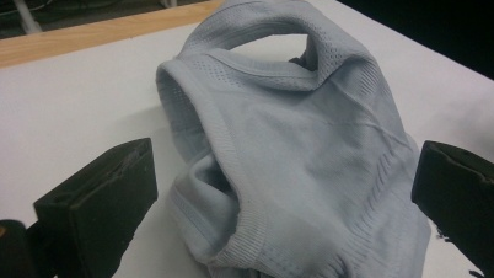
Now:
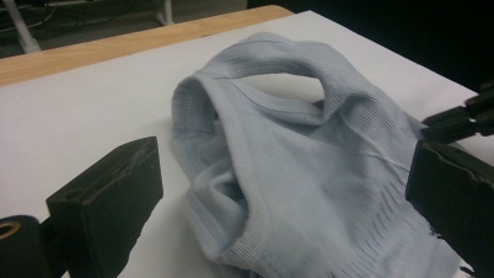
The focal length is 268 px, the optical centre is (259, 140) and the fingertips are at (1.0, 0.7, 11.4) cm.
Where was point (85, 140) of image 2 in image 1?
[82, 128]
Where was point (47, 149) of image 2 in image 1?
[42, 137]
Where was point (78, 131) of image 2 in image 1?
[74, 117]
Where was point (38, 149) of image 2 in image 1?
[33, 137]
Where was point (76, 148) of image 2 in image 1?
[73, 136]
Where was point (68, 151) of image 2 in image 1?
[64, 140]
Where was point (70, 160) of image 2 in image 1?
[66, 149]
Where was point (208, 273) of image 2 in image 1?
[197, 274]
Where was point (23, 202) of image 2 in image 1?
[17, 194]
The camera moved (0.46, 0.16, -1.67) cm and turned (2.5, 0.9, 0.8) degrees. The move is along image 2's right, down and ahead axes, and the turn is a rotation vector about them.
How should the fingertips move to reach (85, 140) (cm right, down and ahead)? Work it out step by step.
Match in image 1: (82, 128)
Lens distortion: small
Corrected for the turn = (82, 128) rotated by (-2.5, -0.9, -0.8) degrees = (76, 142)
Shift in x = 76 − 85 = -9 px, too small to triangulate
Estimated depth ≈ 25.0 cm
Right of the camera ≈ -16.4 cm
Down from the camera ≈ 0.0 cm
Offset = (right, down, depth) − fingertips = (-16.4, 0.0, 25.0) − (1.0, 0.7, 11.4) = (-17.4, -0.7, 13.6) cm
Is that point where the fingertips would close? no
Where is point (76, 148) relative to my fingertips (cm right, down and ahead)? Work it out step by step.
Match in image 1: (73, 136)
Lens distortion: small
Corrected for the turn = (73, 136) rotated by (-2.5, -0.9, -0.8) degrees = (67, 150)
Shift in x = 67 − 76 = -9 px, too small to triangulate
Estimated depth ≈ 24.3 cm
Right of the camera = (x − centre x) × depth ÷ focal length = (76 − 259) × 24.3 ÷ 268 = -16.6 cm
Down from the camera = (y − centre y) × depth ÷ focal length = (148 − 140) × 24.3 ÷ 268 = 0.7 cm
Offset = (right, down, depth) − fingertips = (-16.6, 0.7, 24.3) − (1.0, 0.7, 11.4) = (-17.6, 0.0, 12.9) cm
Is that point where the fingertips would close? no
